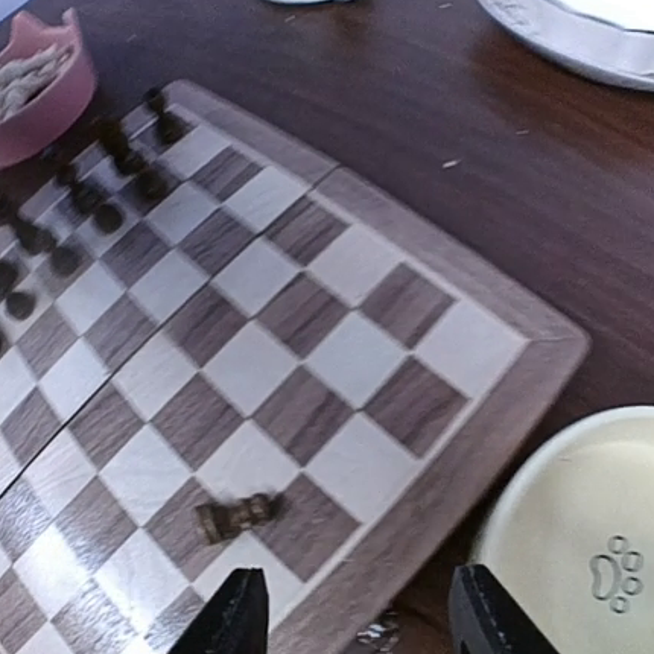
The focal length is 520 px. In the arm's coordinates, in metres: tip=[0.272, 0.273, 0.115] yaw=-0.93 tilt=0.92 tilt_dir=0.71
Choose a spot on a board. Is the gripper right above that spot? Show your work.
Board: pixel (277, 335)
Where the gripper would land: (381, 585)
Gap right in the image: about -0.038 m
Gap up in the image: about 0.097 m
Image right, in the arm's axes = (cos(yaw), sin(yaw)) = (cos(-0.93), sin(-0.93)) = (0.598, -0.802)
Image up, in the arm's axes = (-sin(yaw), cos(yaw)) = (0.802, 0.598)
Move = gap right * image right + gap up * image up = -0.038 * (0.598, -0.802) + 0.097 * (0.802, 0.598) = (0.055, 0.088) m
Target = tip + move = (0.272, 0.273) + (0.055, 0.088) = (0.327, 0.361) m
Distance to move = sqrt(0.055^2 + 0.088^2) = 0.104 m
Lined up (within 0.02 m)? 0.104 >= 0.02, so no
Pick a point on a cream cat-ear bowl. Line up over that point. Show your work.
Cream cat-ear bowl: pixel (636, 537)
Where the gripper would land: (381, 585)
Gap right in the image: about 0.102 m
Gap up in the image: about 0.008 m
Image right, in the arm's axes = (cos(yaw), sin(yaw)) = (cos(-0.93), sin(-0.93)) = (0.598, -0.802)
Image up, in the arm's axes = (-sin(yaw), cos(yaw)) = (0.802, 0.598)
Move = gap right * image right + gap up * image up = 0.102 * (0.598, -0.802) + 0.008 * (0.802, 0.598) = (0.067, -0.077) m
Target = tip + move = (0.272, 0.273) + (0.067, -0.077) = (0.339, 0.196) m
Distance to move = sqrt(0.067^2 + (-0.077)^2) = 0.102 m
Lined up to begin with (within 0.02 m)? 0.102 >= 0.02, so no
